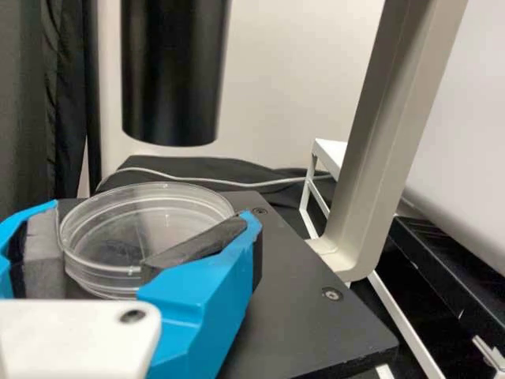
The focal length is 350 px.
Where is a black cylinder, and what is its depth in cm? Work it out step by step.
Location: (172, 39)
Edges: (122, 73), (222, 73)
Size in the image = 222 − 122 = 100 px
Actual size ≈ 3.9 cm
Depth = focal length × actual size ÷ size in the image = 350 × 3.9 ÷ 100 = 13.7 cm
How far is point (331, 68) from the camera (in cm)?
70.4
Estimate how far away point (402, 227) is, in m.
0.30
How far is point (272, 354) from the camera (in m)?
0.15
